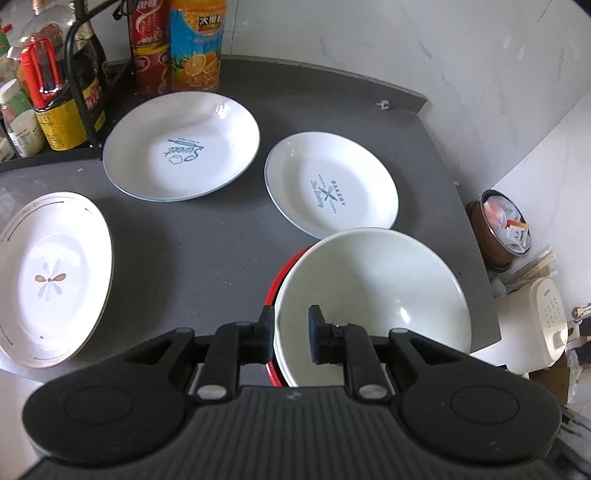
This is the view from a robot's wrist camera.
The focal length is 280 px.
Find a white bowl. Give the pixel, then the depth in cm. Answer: (373, 292), 23 cm
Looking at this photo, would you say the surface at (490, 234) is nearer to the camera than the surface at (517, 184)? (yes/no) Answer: yes
